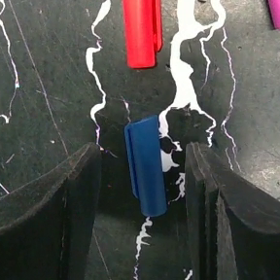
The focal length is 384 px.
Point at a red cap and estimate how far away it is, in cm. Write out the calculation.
Pixel: (141, 11)
Opposite edges: (123, 13), (161, 10)
Apparent span = sqrt((161 - 123)**2 + (13 - 10)**2) = 38 px
Real span ~ 1.5 cm
Depth = focal length * real span / apparent span = 384 * 1.5 / 38 = 15.2 cm
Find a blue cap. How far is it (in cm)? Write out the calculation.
Pixel: (145, 164)
Opposite edges: (140, 120), (150, 215)
Apparent span = sqrt((150 - 140)**2 + (215 - 120)**2) = 96 px
Real span ~ 4.0 cm
Depth = focal length * real span / apparent span = 384 * 4.0 / 96 = 16.0 cm
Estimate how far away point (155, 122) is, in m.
0.156
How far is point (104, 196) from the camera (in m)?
0.169
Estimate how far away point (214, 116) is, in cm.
16.0
